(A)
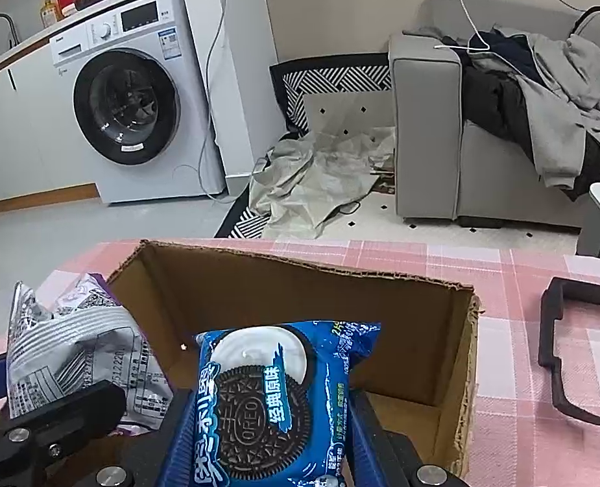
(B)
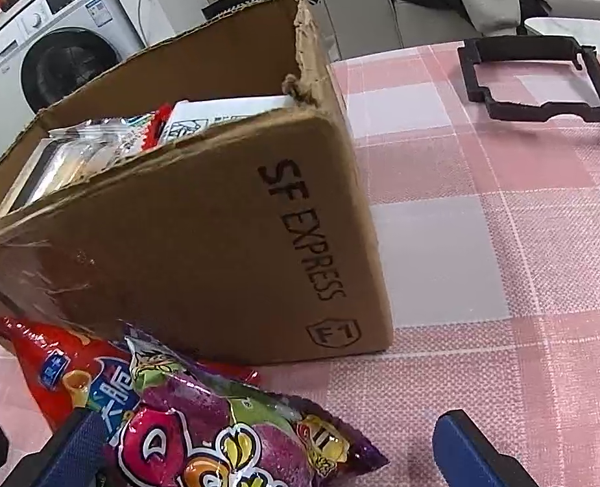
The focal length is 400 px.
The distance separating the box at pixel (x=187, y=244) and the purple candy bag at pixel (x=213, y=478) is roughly 61 millimeters.
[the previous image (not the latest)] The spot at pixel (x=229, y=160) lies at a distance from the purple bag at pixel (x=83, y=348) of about 1400 millimeters.
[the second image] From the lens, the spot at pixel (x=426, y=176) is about 205 millimeters away.
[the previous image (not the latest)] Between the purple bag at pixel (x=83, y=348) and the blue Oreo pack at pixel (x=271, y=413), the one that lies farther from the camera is the purple bag.
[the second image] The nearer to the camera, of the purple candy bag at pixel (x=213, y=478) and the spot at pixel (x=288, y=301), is the purple candy bag at pixel (x=213, y=478).
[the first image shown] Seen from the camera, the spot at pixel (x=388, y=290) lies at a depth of 177 millimeters.
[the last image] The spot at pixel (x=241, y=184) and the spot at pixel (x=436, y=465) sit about 101 millimeters from each other.
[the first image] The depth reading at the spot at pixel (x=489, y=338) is 259 millimeters.
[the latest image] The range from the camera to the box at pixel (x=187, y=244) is 101 millimeters.
